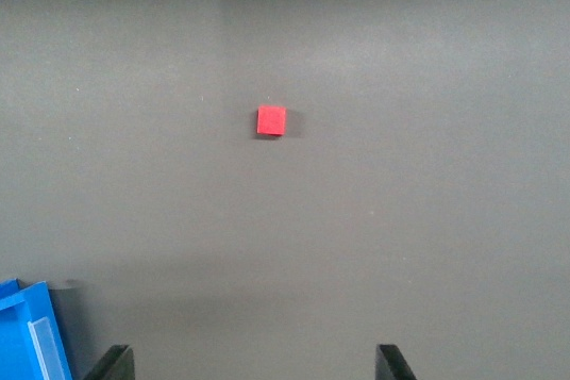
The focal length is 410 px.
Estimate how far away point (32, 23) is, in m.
0.56
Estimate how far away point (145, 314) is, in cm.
64.4
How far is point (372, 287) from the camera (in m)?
0.62
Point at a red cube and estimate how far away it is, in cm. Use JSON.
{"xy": [269, 116], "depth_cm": 54.6}
